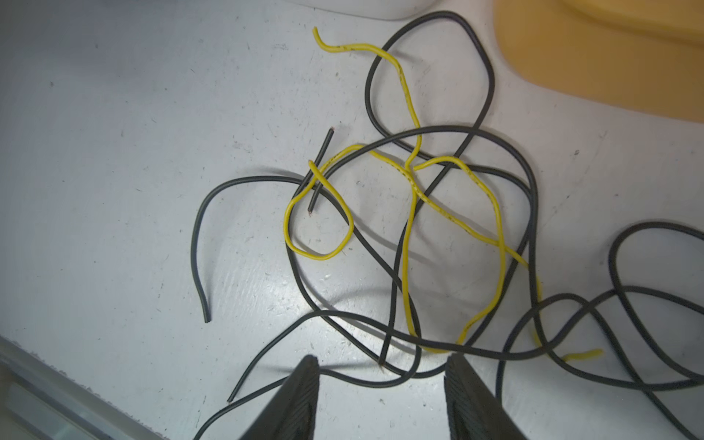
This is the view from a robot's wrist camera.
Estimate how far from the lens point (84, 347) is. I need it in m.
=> 0.200 m.
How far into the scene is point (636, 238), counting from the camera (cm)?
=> 11.8 cm.
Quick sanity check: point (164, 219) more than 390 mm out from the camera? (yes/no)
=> No.
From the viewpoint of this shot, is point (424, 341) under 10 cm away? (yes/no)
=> No.
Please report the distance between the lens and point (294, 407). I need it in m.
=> 0.070 m.
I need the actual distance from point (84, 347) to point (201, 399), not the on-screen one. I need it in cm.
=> 11.6 cm.
